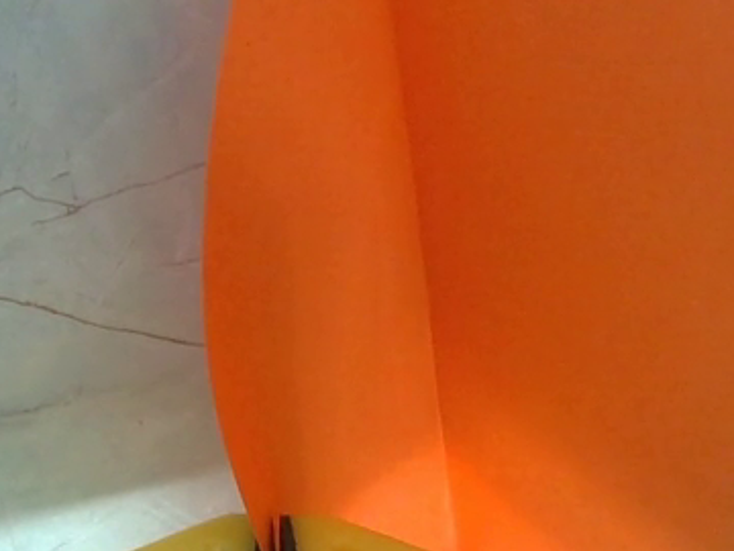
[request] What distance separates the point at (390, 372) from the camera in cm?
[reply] 10.6 centimetres
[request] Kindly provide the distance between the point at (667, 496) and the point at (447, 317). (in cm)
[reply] 4.3 centimetres
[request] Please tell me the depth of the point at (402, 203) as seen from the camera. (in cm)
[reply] 10.0 centimetres
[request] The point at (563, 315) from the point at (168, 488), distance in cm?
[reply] 5.6 centimetres
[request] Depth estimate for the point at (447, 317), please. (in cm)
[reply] 10.8 centimetres
